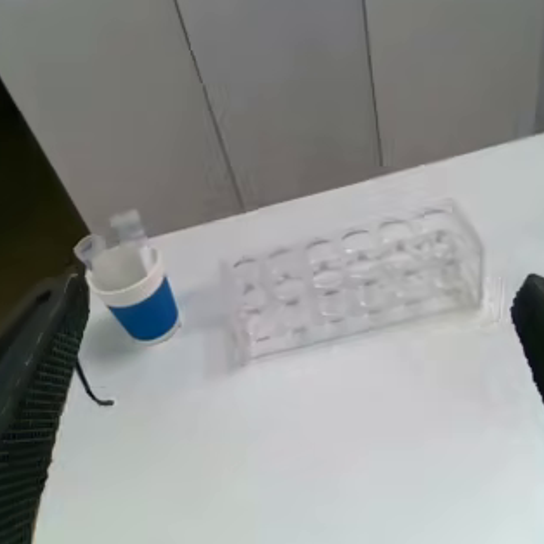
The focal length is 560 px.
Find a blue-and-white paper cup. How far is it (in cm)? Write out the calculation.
Pixel: (129, 286)
Opposite edges: (107, 251), (175, 330)
Span in the image = sqrt((175 - 107)^2 + (330 - 251)^2) = 104 px
Actual span ≈ 10.9 cm
Depth = focal length * actual span / span in the image = 560 * 10.9 / 104 = 58.7 cm
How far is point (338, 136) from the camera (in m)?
1.46
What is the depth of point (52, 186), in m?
2.50
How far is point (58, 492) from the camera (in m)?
0.51
